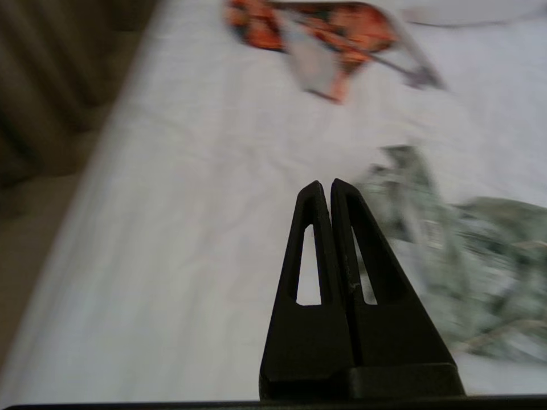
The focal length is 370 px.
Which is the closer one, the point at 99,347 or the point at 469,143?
the point at 99,347

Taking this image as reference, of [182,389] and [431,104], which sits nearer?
[182,389]

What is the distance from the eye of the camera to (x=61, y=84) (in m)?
1.33

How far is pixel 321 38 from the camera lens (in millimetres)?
794

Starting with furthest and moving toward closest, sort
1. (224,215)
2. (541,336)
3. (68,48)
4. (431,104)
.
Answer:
(68,48)
(431,104)
(224,215)
(541,336)

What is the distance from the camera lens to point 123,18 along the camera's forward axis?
65.98 inches

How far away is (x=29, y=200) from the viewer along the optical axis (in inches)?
54.21

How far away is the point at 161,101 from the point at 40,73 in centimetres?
79.5

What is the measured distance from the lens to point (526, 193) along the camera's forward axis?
612 mm

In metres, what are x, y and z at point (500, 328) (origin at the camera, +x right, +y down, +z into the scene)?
(0.309, 0.169, 0.475)

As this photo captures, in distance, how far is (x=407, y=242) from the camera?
53.3cm

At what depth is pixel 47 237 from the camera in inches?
50.66

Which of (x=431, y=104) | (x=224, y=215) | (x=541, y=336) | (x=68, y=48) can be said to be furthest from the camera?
(x=68, y=48)

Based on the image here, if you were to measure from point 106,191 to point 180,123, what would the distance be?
0.614ft

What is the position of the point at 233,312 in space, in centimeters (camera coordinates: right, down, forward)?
(-5.8, 15.5, 53.1)

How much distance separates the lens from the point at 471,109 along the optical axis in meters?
0.72

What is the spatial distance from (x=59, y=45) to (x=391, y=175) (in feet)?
4.31

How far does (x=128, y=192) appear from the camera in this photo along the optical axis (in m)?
0.64

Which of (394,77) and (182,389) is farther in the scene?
(394,77)

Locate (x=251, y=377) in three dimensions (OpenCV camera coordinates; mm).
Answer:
(-29, 231, 488)

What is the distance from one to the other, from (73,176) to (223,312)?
1155 mm

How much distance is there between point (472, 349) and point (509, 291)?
9.6 centimetres

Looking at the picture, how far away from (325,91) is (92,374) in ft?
2.05
